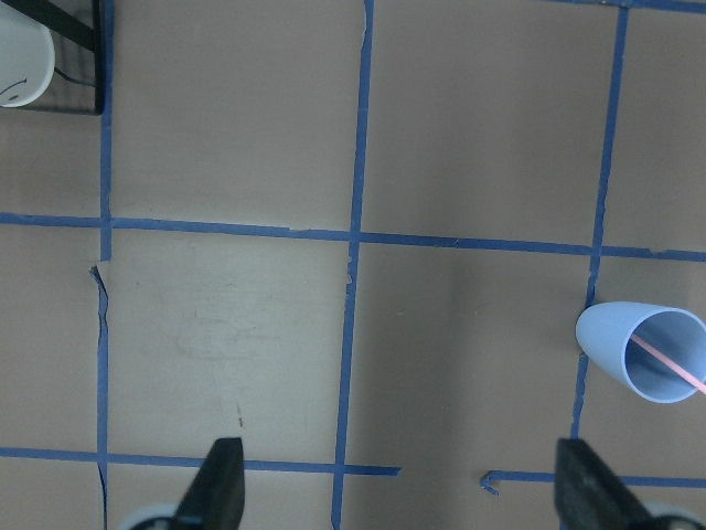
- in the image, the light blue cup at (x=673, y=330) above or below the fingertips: Above.
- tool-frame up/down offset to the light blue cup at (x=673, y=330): Down 0.032 m.
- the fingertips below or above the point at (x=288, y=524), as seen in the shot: Above.
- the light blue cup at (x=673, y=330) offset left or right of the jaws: Right 0.267 m.
